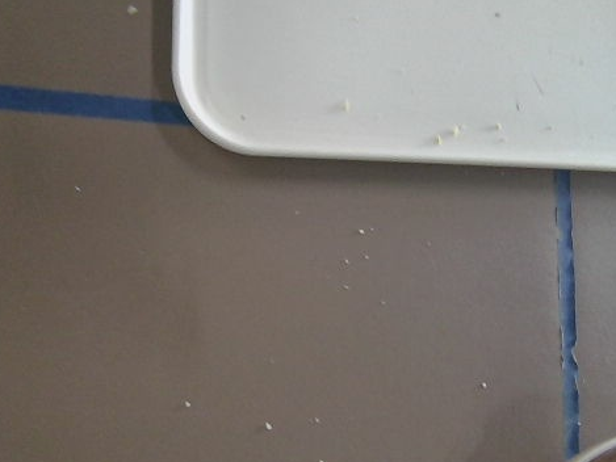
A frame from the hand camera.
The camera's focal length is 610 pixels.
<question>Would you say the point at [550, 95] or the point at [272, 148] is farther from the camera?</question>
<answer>the point at [550, 95]</answer>
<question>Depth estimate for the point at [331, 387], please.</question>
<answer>26.1 cm</answer>
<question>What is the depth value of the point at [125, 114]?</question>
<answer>24.5 cm</answer>
